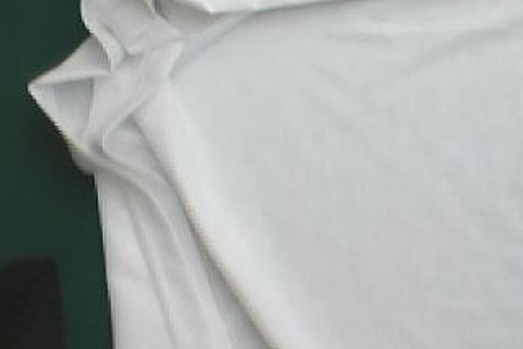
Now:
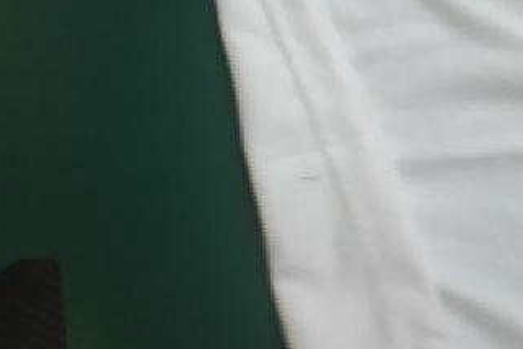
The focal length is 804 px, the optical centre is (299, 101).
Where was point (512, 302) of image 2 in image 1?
out of view
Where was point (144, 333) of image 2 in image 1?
out of view
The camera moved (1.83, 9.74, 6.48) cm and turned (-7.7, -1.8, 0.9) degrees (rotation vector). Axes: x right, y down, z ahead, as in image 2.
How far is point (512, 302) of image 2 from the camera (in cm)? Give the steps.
In image 1: out of view, so can't triangulate
Depth ≈ 33.7 cm
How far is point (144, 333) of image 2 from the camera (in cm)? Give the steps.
In image 1: out of view, so can't triangulate
Depth ≈ 33.9 cm
